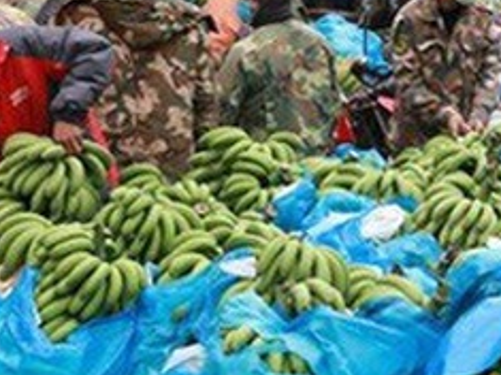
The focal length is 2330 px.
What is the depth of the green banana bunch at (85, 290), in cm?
631.6
